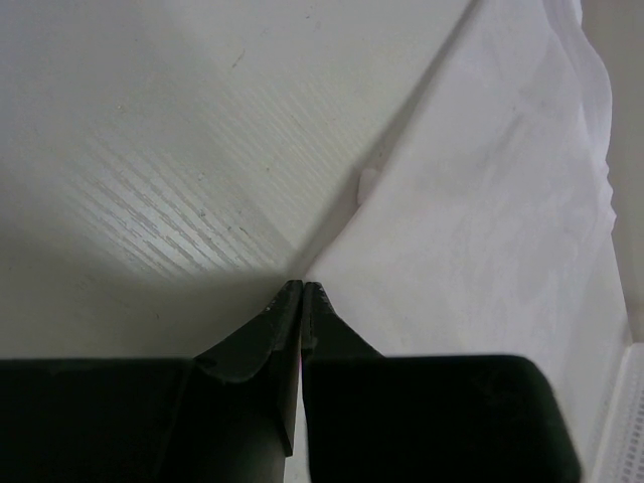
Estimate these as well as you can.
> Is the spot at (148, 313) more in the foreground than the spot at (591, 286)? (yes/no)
yes
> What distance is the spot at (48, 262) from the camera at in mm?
98
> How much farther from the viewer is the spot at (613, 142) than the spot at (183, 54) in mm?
300
